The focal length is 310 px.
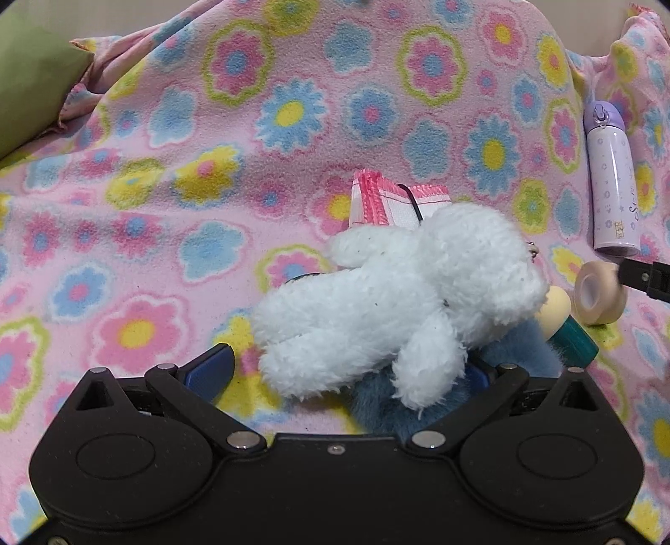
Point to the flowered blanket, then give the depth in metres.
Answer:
[166,210], 0.216 metres

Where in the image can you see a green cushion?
[32,79]

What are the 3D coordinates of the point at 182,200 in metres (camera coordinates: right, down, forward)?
(-0.120, -0.057, 0.222)

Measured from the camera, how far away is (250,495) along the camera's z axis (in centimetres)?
4.4

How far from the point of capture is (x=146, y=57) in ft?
0.689

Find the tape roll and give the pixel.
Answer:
[600,294]

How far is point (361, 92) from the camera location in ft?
0.772

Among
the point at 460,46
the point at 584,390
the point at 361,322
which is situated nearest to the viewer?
the point at 584,390

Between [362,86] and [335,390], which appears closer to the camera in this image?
[335,390]

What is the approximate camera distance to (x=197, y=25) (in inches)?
7.79

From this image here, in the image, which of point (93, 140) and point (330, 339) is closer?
point (330, 339)

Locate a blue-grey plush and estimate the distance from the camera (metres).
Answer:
[376, 402], 0.110 metres

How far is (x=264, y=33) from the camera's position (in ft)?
0.695

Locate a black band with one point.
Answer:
[412,201]

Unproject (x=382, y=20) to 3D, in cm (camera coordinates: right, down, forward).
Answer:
(4.3, -22.9, 21.4)

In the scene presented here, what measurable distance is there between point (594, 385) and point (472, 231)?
0.065m

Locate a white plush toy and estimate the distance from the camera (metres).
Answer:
[402, 303], 0.103 metres

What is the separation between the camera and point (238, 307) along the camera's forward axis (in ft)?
0.556

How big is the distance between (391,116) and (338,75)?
2.33 inches

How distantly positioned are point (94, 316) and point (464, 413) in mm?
190

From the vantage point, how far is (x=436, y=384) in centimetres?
8.6

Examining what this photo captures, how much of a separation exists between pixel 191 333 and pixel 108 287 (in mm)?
74

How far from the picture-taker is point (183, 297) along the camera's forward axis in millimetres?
170
